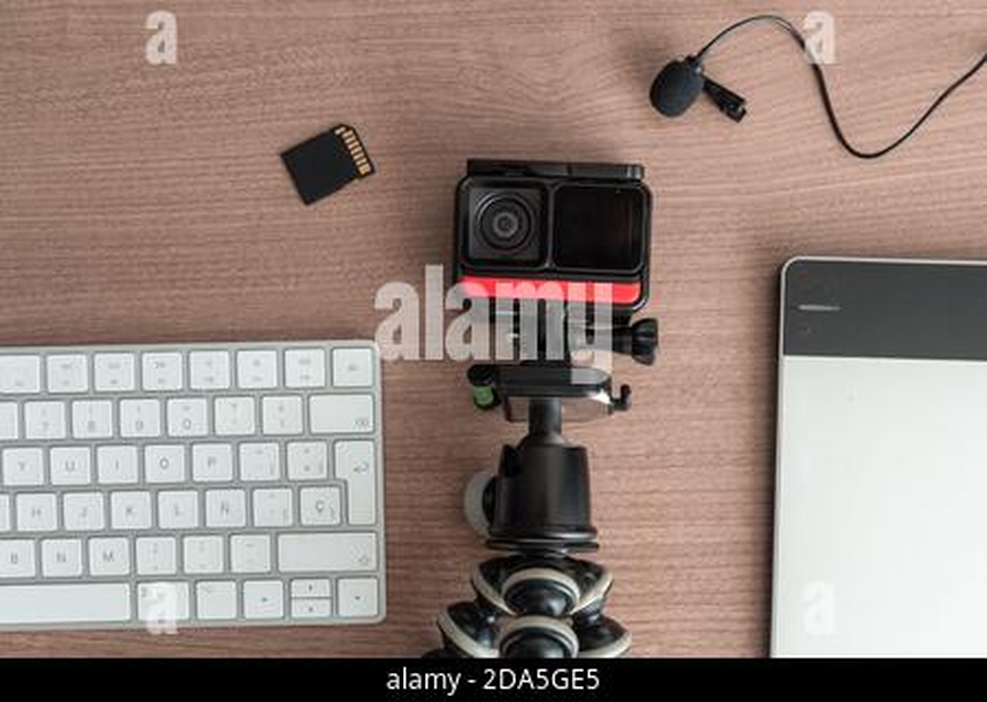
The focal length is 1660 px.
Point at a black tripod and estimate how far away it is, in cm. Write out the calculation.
Location: (542, 518)
Opposite edges: (520, 654), (564, 365)
Apparent size = √((564 − 520)² + (654 − 365)²) = 292 px
Actual size ≈ 10.9 cm
Distance = focal length × actual size / apparent size = 1660 × 10.9 / 292 = 62.0 cm
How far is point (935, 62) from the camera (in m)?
0.67
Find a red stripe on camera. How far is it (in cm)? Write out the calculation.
Location: (551, 290)
Opposite edges: (461, 286), (639, 295)
Apparent size = √((639 − 461)² + (295 − 286)²) = 178 px
Actual size ≈ 6.8 cm
Distance = focal length × actual size / apparent size = 1660 × 6.8 / 178 = 63.4 cm
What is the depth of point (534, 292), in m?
0.64
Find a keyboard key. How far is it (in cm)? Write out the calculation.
Location: (327, 551)
Opposite edges: (279, 553), (376, 551)
Apparent size = √((376 − 279)² + (553 − 551)²) = 97 px
Actual size ≈ 3.9 cm
Distance = focal length × actual size / apparent size = 1660 × 3.9 / 97 = 66.7 cm
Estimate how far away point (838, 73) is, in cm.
67.2
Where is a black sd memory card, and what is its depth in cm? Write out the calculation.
Location: (327, 163)
Opposite edges: (292, 178), (362, 145)
Apparent size = √((362 − 292)² + (178 − 145)²) = 77 px
Actual size ≈ 3.1 cm
Distance = focal length × actual size / apparent size = 1660 × 3.1 / 77 = 66.8 cm
